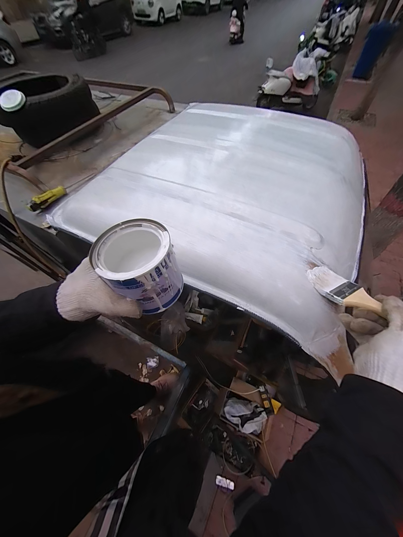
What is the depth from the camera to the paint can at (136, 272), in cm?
24.3
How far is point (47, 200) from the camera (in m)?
0.532
